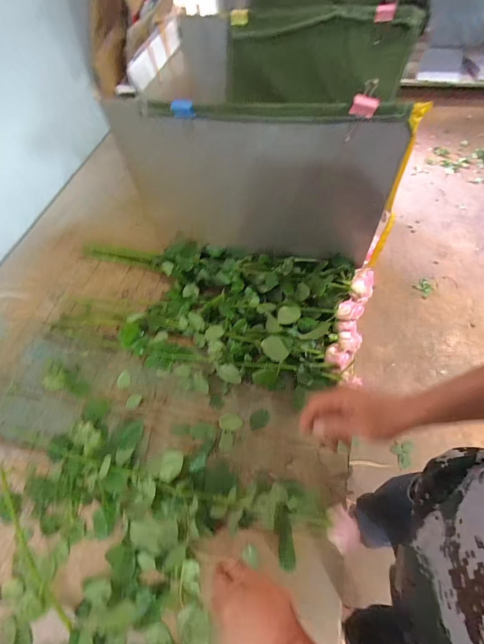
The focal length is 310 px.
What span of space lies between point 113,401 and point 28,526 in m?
0.242

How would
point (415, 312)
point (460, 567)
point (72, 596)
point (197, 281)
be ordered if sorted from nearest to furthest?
1. point (460, 567)
2. point (72, 596)
3. point (197, 281)
4. point (415, 312)

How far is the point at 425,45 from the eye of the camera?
1981 mm

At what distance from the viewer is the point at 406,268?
1601mm

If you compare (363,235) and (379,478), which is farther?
(379,478)

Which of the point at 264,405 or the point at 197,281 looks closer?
the point at 264,405

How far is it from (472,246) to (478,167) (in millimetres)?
635

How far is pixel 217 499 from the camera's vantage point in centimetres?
52.5

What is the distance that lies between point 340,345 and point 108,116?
23.81 inches

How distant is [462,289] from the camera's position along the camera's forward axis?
1547 mm

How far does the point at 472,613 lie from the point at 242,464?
372 mm

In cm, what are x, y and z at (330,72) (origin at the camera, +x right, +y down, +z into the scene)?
(22.1, -62.6, 78.0)

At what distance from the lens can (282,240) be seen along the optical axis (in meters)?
0.682

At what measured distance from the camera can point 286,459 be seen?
0.579 meters

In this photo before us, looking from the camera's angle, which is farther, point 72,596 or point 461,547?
point 72,596

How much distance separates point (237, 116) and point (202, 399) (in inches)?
19.97

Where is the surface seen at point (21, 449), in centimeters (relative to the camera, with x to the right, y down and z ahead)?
(-42.6, 24.6, 60.1)

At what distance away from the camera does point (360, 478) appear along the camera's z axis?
0.818m

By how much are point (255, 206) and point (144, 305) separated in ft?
1.192

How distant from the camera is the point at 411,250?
1.648 m

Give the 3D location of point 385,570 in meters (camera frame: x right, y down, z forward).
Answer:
(0.432, 0.749, 0.936)

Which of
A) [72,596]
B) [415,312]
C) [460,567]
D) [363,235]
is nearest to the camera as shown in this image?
[460,567]

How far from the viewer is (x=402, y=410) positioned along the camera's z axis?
0.391m
